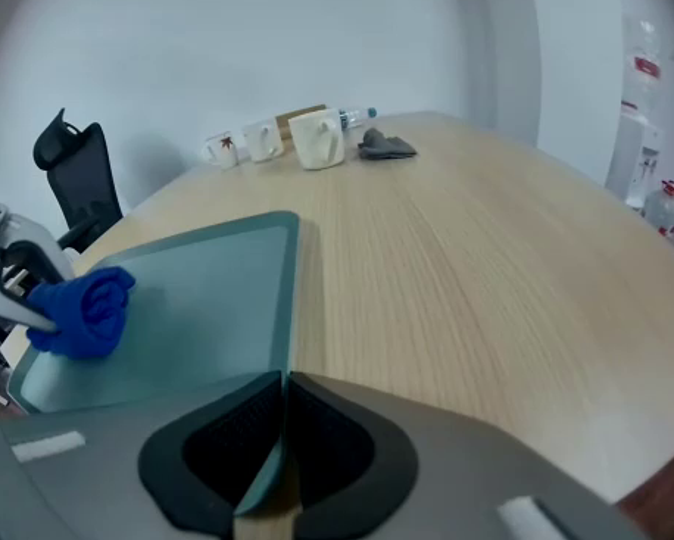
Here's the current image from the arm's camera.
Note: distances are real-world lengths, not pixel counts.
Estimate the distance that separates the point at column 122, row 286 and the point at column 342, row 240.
About 0.208 m.
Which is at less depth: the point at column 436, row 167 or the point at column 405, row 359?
The point at column 405, row 359.
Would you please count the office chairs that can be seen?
One chair
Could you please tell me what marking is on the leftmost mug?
A reddish-brown leaf-like design
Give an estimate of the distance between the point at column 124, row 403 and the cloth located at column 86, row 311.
About 0.090 m.
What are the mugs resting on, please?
They are resting on a light wood-grain table.
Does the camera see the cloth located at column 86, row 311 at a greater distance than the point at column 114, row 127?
No.
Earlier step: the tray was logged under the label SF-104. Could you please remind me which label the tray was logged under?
The tray was logged under the label SF-104.
